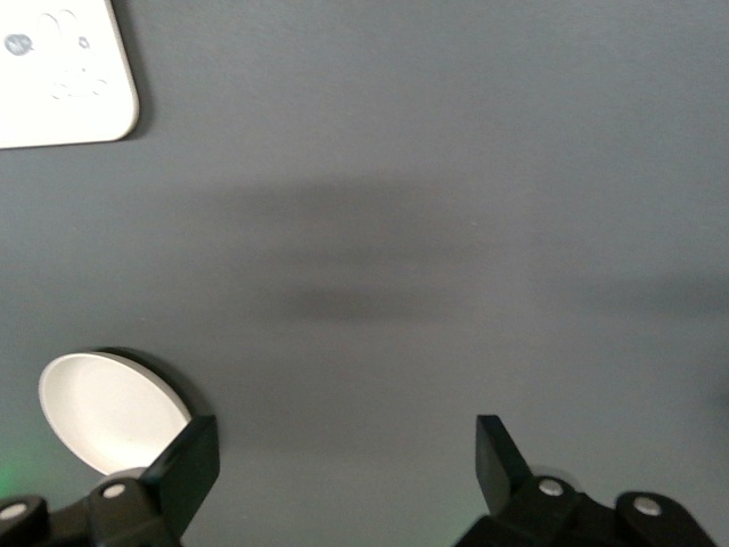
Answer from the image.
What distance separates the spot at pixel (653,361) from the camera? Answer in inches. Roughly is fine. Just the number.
14
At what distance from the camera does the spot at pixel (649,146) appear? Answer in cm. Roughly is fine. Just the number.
30
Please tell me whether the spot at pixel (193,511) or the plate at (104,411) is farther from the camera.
plate at (104,411)
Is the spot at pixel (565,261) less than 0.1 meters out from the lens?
nope
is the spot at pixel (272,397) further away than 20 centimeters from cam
yep
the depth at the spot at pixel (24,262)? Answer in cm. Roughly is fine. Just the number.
46
